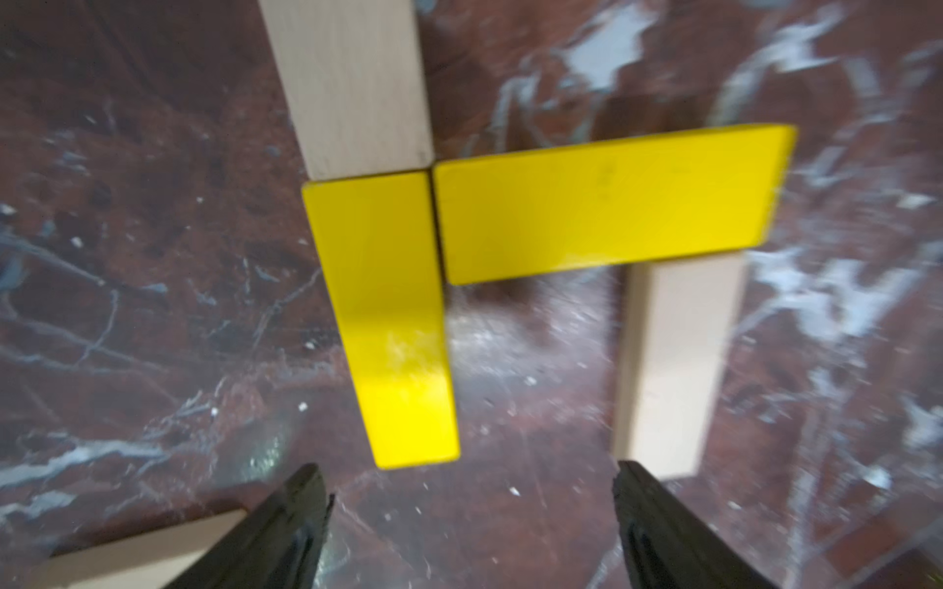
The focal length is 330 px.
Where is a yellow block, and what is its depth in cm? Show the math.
Position in the image: (669, 195)
Opposite edges: (439, 224), (781, 181)
Apparent span = sqrt((781 - 439)**2 + (224 - 181)**2) = 345 px
True span ~ 9.1 cm
Distance from the camera = focal length * true span / apparent span = 330 * 9.1 / 345 = 8.7 cm
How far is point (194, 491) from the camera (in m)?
0.133
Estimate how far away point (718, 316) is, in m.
0.104
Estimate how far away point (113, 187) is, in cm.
8.7
